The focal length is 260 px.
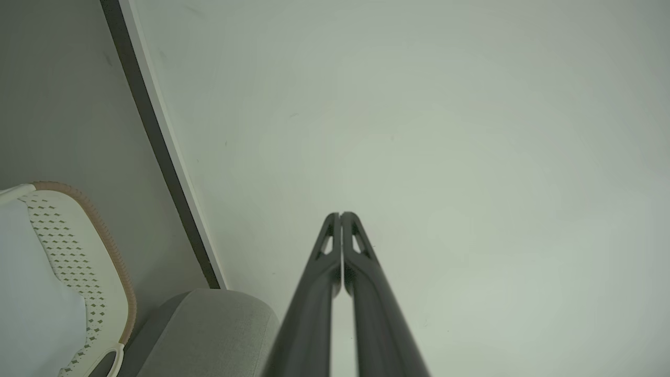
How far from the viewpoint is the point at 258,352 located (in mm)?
570

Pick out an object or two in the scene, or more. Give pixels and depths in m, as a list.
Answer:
- basket [78,251]: 0.385 m

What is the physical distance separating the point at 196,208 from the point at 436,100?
0.724m

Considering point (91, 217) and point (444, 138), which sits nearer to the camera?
point (91, 217)

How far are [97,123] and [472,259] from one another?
41.97 inches

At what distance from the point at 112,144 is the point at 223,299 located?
1.458 feet

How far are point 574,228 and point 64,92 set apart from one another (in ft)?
4.211

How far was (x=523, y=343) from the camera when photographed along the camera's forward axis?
108.6 centimetres

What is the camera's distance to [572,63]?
0.515 metres

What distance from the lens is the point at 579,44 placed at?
49.6 cm

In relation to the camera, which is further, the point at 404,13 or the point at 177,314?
the point at 177,314

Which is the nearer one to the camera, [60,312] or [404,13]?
[60,312]

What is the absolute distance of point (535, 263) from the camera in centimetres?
83.0

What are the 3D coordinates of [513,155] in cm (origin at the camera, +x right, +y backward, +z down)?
(44.9, -63.6, -10.9)

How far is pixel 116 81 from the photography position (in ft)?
1.808

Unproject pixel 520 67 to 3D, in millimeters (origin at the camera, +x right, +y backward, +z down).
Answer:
(394, -529, -281)

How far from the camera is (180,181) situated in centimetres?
71.3

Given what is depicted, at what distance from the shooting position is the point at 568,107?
0.564 m
